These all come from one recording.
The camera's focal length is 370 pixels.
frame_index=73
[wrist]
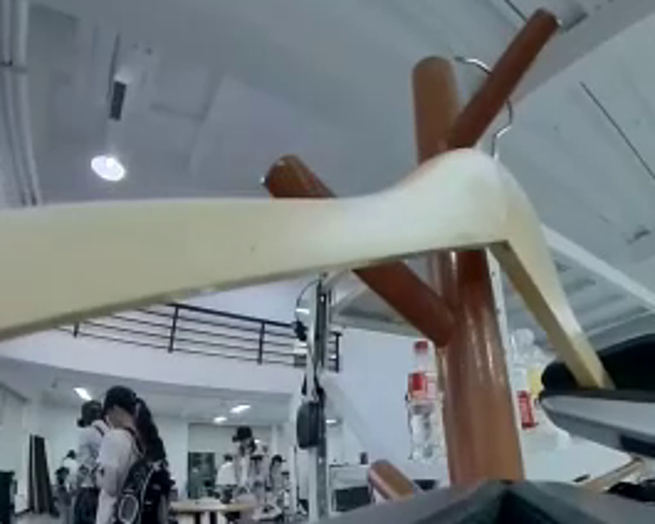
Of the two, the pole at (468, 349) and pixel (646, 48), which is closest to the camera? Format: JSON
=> {"result": "pole at (468, 349)"}
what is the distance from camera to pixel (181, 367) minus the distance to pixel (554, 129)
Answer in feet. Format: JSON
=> {"result_ft": 11.0}
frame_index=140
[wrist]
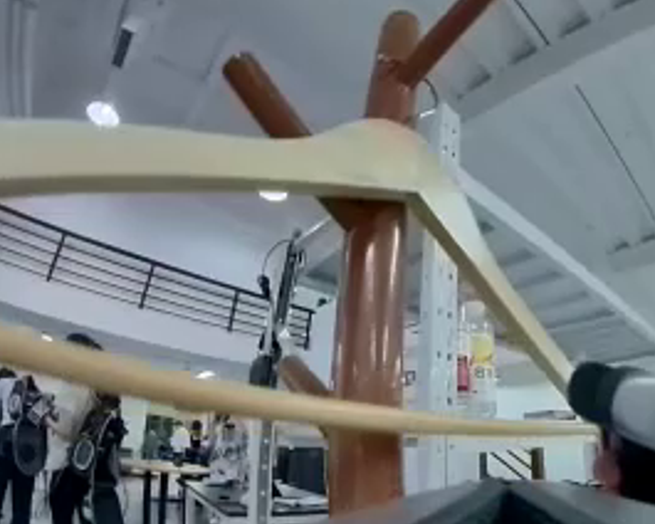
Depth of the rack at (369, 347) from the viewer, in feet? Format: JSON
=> {"result_ft": 0.5}
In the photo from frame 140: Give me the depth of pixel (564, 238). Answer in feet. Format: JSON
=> {"result_ft": 8.1}
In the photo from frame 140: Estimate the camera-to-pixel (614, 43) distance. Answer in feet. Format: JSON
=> {"result_ft": 3.3}
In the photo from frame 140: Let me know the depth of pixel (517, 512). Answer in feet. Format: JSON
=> {"result_ft": 0.3}
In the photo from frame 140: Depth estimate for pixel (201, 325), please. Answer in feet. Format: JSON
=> {"result_ft": 16.6}
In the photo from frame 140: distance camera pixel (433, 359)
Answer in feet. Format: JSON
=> {"result_ft": 1.5}
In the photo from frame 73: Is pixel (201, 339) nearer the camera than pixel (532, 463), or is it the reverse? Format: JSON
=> {"result": "pixel (532, 463)"}
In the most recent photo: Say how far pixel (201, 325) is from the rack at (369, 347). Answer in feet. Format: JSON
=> {"result_ft": 17.1}
